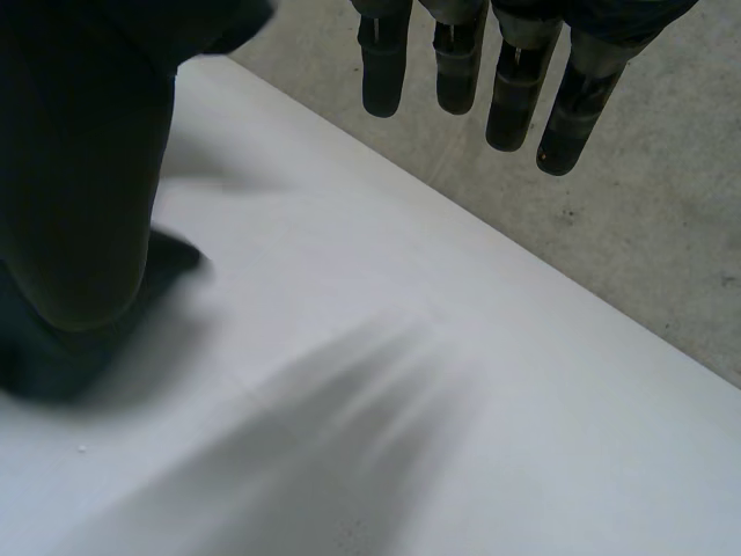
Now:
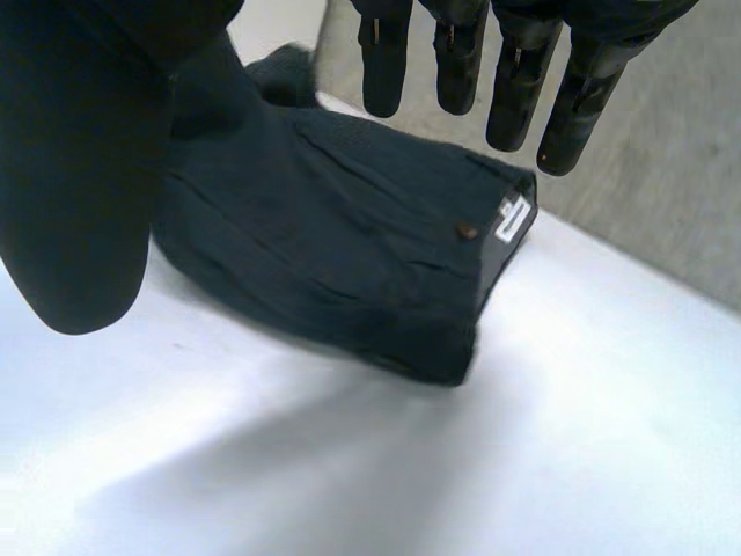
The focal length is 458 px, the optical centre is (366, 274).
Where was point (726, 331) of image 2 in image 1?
[526, 268]
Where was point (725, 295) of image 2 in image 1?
[536, 245]
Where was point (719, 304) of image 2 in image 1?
[532, 251]
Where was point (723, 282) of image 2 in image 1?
[535, 234]
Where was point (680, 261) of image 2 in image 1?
[507, 217]
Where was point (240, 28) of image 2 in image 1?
out of view
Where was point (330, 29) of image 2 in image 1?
out of view
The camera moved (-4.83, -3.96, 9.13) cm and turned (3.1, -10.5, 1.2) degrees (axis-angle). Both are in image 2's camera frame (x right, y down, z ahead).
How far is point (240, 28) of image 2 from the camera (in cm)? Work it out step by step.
In image 1: out of view, so can't triangulate
Estimated depth ≈ 76.1 cm
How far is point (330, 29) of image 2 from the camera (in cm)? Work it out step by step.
In image 1: out of view, so can't triangulate
Estimated depth ≈ 84.3 cm
